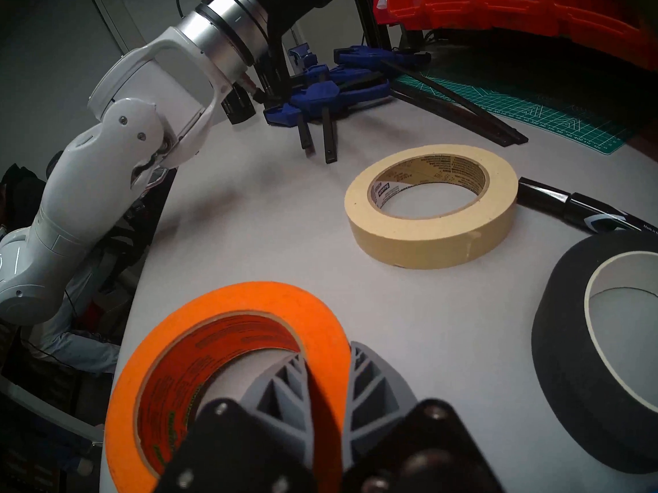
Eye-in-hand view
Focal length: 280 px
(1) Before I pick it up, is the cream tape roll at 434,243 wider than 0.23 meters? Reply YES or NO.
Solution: NO.
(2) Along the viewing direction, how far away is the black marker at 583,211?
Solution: 13.9 centimeters.
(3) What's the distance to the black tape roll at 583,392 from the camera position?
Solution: 7.9 centimeters.
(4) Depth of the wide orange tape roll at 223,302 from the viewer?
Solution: 14.8 centimeters.
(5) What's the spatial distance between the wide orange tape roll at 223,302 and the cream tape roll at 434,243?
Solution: 12.0 centimeters.
